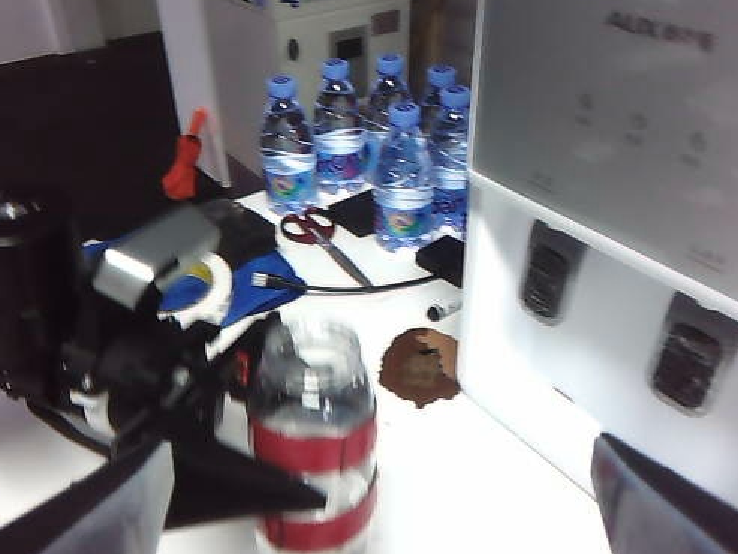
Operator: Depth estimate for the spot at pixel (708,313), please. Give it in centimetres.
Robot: Approx. 37.6 cm.
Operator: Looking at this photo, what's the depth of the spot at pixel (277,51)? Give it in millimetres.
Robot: Approx. 1871 mm.
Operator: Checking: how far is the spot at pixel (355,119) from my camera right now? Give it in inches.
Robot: Approx. 33.9 in.
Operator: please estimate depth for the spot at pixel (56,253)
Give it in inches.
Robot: Approx. 13.1 in.
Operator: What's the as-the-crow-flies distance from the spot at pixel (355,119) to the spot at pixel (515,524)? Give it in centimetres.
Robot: Approx. 54.2 cm.
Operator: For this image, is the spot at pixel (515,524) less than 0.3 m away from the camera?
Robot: Nope.
